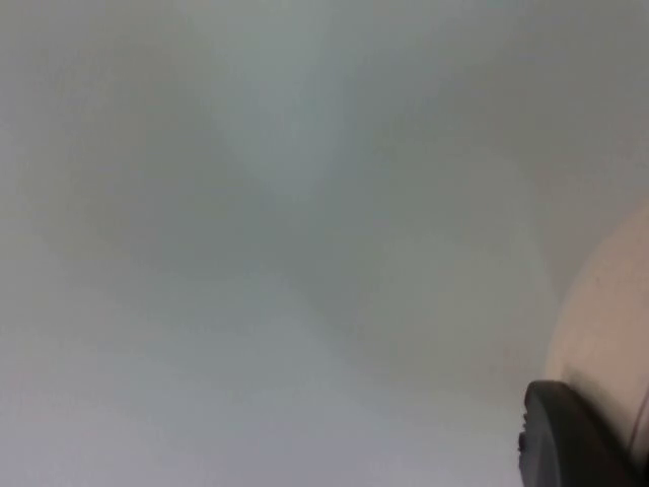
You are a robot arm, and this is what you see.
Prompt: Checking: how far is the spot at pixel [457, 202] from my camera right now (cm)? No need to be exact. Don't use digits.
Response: Twenty-one centimetres

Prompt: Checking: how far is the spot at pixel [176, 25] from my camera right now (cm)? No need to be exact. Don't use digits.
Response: Twenty centimetres

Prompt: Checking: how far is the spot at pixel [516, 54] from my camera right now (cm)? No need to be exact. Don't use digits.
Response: Twenty-one centimetres

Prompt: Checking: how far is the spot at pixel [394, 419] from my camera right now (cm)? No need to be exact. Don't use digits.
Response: Twenty-two centimetres

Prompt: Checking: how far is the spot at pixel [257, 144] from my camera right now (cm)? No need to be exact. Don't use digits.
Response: Twenty centimetres

